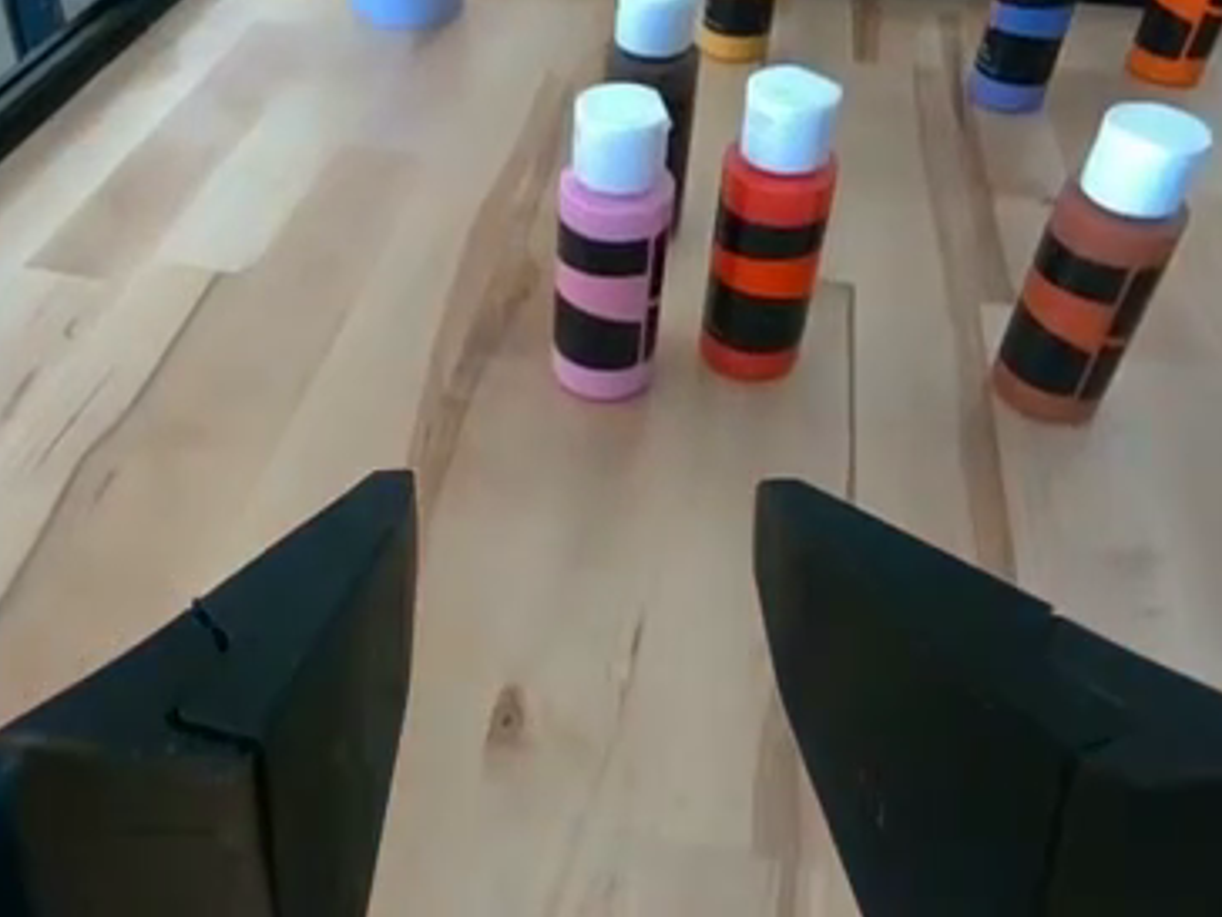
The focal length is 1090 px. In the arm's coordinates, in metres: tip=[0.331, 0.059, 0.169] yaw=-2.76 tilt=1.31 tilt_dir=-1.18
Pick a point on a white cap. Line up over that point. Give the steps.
White cap: at (1146, 146)
Going straight down, the gripper lands: below the image
Offset right in the image: about 0.162 m
Offset up in the image: about 0.185 m
Image right, in the arm's axes = (cos(yaw), sin(yaw)) = (cos(-2.76), sin(-2.76)) = (-0.928, -0.372)
Image up, in the arm's axes = (-sin(yaw), cos(yaw)) = (0.372, -0.928)
Move = offset right * image right + offset up * image up = 0.162 * (-0.928, -0.372) + 0.185 * (0.372, -0.928) = (-0.082, -0.232) m
Goal = tip + move = (0.331, 0.059) + (-0.082, -0.232) = (0.249, -0.173) m
Length of the move = sqrt((-0.082)^2 + (-0.232)^2) = 0.246 m
Lined up to begin with (within 0.02 m)? 0.246 >= 0.02, so no
